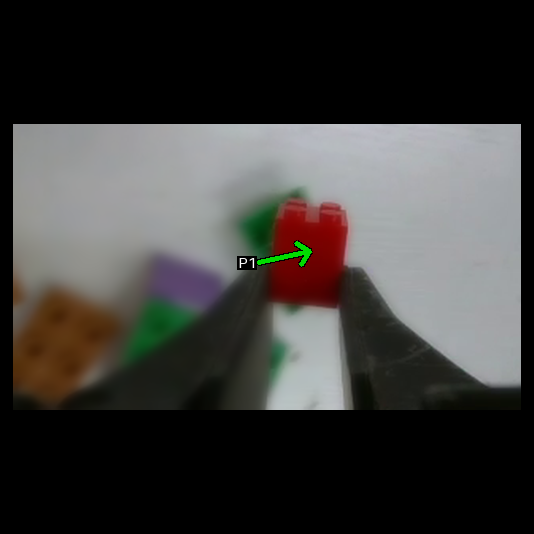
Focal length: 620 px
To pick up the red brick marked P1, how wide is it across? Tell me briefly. Edge to edge, the red brick marked P1 spans 1.7 cm.
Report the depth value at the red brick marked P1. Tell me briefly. The red brick marked P1 is at a depth of 14.1 cm.
